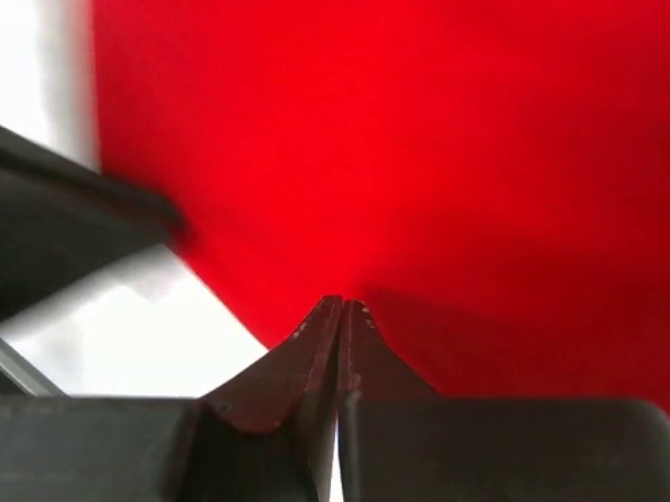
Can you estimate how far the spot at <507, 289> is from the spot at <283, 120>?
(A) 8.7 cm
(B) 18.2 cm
A
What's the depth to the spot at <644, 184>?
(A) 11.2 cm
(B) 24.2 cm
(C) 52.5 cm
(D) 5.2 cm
A
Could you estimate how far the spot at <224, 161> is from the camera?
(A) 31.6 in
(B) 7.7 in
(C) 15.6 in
B
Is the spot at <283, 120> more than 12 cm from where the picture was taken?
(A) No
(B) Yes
B
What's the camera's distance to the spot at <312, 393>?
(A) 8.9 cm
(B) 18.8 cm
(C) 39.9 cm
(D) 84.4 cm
A
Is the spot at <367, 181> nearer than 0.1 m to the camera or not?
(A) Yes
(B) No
B
